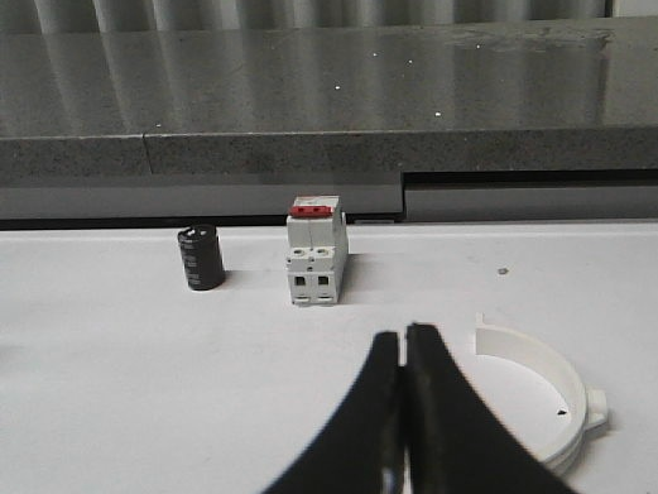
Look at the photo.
The span of the black cylinder from edge to edge is 0.03 m.
From one end to the other, the black cylinder is roughly 0.05 m.
The black cylinder has a depth from the camera of 0.49 m.
